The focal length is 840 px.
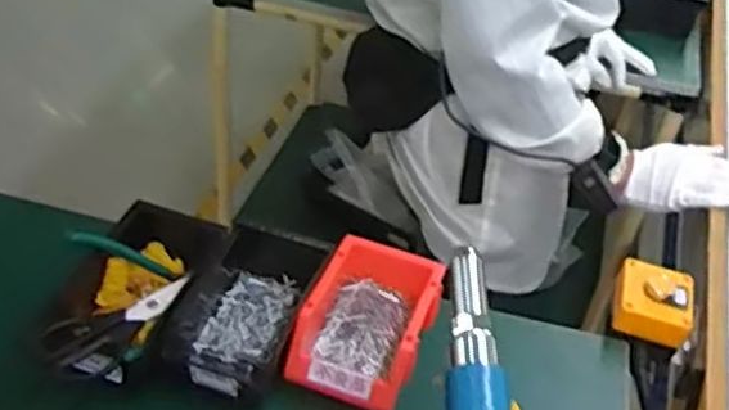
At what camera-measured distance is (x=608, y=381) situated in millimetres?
845

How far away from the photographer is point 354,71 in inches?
48.84

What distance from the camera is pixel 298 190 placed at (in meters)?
2.042

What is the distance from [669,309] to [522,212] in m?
0.314

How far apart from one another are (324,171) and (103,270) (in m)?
1.208

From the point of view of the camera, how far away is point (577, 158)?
3.395ft

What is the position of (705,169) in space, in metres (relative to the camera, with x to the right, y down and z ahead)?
(0.440, -0.047, 1.083)

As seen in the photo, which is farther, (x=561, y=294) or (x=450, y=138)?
(x=561, y=294)

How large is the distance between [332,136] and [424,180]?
0.774 m

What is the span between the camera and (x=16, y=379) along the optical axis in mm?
775

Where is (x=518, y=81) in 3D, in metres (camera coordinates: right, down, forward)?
(0.173, -0.139, 0.940)

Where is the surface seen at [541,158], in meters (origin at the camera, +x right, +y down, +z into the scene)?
(0.218, -0.057, 1.030)

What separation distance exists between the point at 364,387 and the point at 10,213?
1.443ft

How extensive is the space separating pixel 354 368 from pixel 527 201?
18.39 inches

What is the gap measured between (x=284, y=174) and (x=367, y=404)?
1.373 metres

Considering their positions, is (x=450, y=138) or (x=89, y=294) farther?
(x=450, y=138)

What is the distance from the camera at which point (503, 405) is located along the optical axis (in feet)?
1.617

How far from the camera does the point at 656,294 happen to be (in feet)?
2.939

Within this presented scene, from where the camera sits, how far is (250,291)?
0.878 meters

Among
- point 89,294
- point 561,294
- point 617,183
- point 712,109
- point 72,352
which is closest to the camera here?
point 72,352

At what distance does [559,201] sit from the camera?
1.235 m

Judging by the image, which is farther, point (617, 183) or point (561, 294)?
point (561, 294)

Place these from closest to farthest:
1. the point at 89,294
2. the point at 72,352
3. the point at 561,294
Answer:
1. the point at 72,352
2. the point at 89,294
3. the point at 561,294
